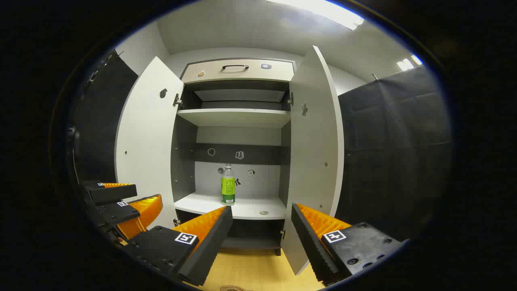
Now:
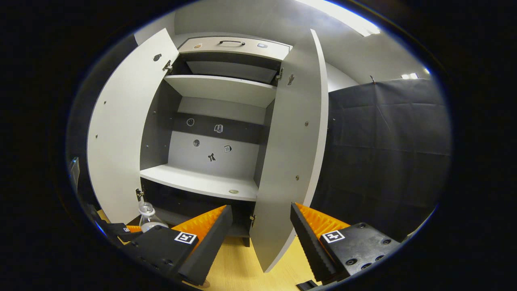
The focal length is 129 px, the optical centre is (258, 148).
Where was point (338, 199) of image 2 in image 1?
[360, 202]
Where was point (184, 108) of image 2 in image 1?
[202, 139]
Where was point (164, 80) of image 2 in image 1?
[178, 115]
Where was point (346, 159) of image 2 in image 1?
[363, 163]
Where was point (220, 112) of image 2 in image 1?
[238, 138]
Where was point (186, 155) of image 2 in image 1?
[212, 183]
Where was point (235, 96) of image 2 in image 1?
[250, 122]
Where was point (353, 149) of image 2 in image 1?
[368, 152]
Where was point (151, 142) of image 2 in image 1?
[178, 176]
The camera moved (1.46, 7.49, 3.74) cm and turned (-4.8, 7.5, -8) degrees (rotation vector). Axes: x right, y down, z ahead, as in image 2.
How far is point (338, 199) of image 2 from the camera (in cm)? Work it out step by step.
Same point in image 1: (360, 202)
Lens distortion: too large to triangulate
Depth by eye ~ 83.2 cm
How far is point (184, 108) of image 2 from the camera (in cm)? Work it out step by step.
Same point in image 1: (202, 139)
Lens distortion: too large to triangulate
Depth by eye ~ 58.4 cm
